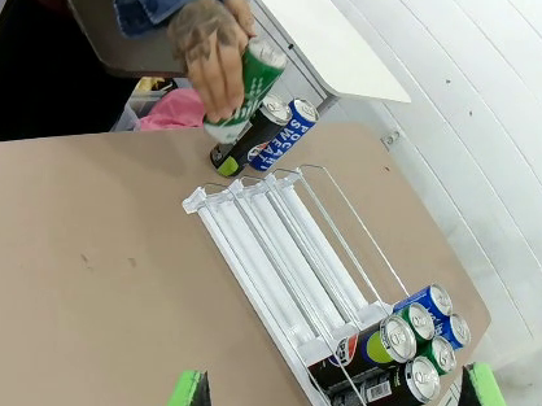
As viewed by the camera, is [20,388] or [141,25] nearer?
[20,388]

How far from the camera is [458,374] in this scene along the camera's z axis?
2.703 feet

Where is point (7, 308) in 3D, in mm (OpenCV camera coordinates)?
(-254, 98, 396)

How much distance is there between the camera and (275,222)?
27.89 inches

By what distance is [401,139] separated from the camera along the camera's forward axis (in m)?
2.128

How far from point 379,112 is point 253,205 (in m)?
1.637

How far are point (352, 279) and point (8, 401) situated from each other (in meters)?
0.557

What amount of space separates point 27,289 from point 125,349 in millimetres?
117

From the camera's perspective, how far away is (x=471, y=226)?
6.444 feet

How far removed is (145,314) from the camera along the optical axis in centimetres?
49.2

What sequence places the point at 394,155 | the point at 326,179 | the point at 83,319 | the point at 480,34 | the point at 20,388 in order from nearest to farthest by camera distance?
the point at 20,388, the point at 83,319, the point at 326,179, the point at 480,34, the point at 394,155

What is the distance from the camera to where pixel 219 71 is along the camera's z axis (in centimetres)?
53.5

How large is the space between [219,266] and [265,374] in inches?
5.85

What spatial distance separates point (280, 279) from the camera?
2.121 feet

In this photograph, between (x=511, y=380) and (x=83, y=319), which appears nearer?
(x=83, y=319)

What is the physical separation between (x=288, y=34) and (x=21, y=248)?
3.374 feet

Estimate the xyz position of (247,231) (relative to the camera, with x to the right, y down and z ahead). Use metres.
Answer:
(-0.034, 0.040, 0.658)

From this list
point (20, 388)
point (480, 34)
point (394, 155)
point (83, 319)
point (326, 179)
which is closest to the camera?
point (20, 388)

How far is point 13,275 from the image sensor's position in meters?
0.419

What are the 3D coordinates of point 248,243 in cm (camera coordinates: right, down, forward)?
(-3.1, 5.5, 64.4)

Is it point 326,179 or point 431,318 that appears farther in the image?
point 326,179

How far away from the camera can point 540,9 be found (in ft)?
5.415

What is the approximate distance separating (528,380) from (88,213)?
207.0 cm
